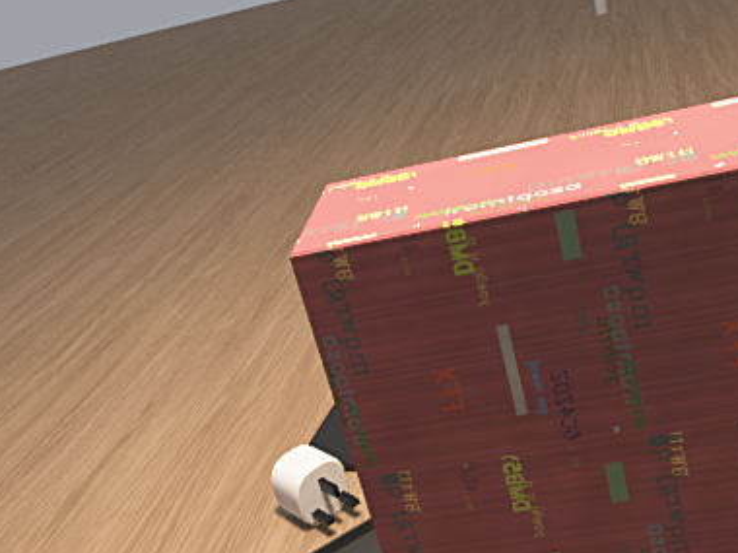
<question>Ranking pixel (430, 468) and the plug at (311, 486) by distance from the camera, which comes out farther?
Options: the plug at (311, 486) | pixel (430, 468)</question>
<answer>the plug at (311, 486)</answer>
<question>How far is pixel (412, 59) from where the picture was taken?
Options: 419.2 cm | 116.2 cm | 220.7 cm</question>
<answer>220.7 cm</answer>
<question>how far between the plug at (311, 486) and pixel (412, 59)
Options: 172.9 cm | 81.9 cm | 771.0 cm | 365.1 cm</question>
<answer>172.9 cm</answer>
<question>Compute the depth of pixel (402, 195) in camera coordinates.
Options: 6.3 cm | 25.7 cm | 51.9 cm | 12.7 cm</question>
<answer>25.7 cm</answer>
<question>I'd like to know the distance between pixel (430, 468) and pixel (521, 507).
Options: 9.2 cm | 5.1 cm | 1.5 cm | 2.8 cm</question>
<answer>2.8 cm</answer>
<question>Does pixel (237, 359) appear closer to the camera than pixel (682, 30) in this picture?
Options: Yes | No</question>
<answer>Yes</answer>
